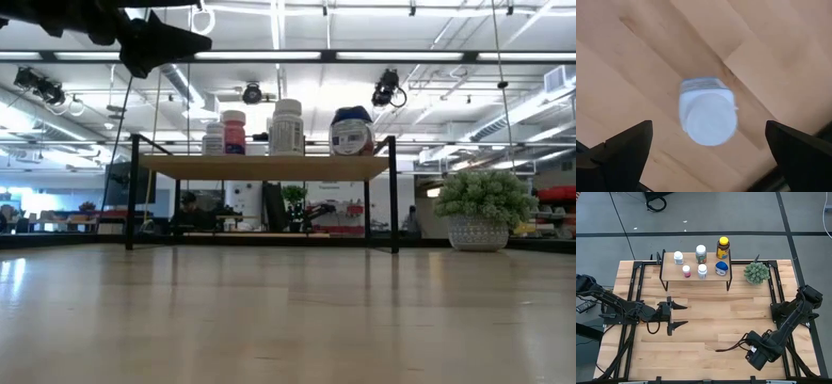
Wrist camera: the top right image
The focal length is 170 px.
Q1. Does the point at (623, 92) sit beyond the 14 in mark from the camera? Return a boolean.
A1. False

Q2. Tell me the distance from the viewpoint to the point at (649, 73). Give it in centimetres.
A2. 19.1 cm

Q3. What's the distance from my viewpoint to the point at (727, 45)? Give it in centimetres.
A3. 19.2 cm

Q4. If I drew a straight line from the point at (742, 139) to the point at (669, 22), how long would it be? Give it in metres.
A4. 0.167 m

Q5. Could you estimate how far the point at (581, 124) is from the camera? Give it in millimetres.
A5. 199 mm

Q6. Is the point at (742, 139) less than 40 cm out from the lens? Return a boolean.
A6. True

